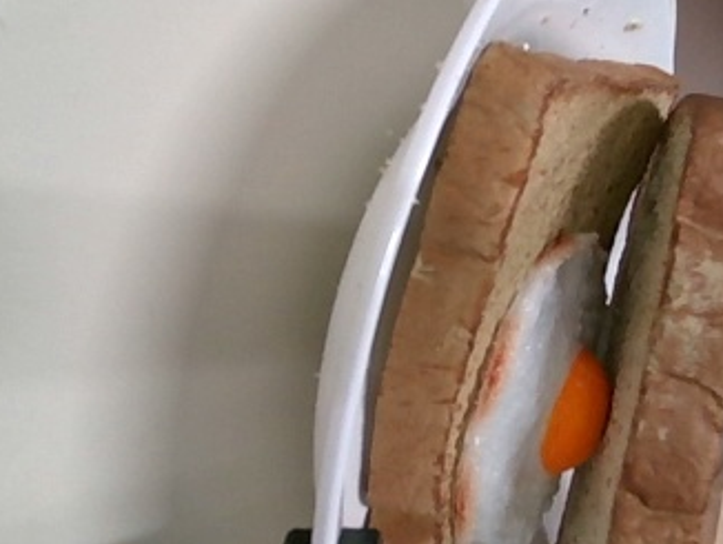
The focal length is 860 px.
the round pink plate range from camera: not in the image
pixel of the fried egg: (533, 411)
